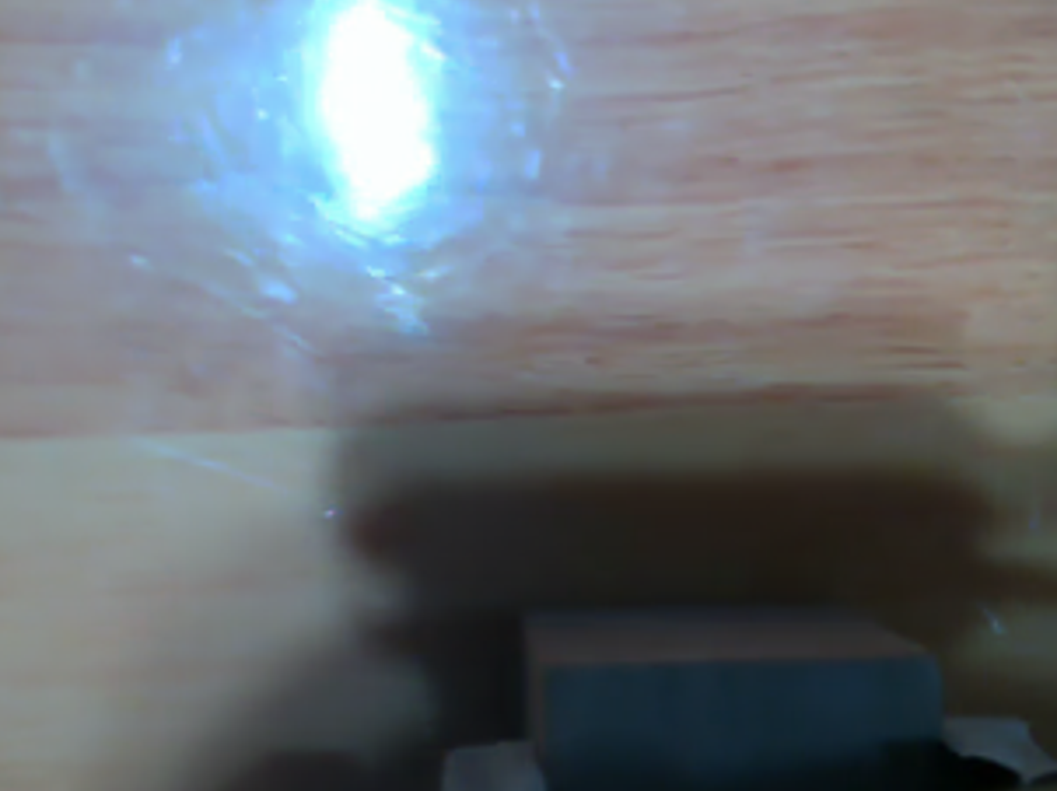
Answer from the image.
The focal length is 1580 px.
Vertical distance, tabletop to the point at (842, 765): 67 mm.
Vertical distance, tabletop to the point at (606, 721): 66 mm.
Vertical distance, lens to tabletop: 237 mm.
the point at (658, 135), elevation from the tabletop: 0 mm.
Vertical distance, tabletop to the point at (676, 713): 66 mm.
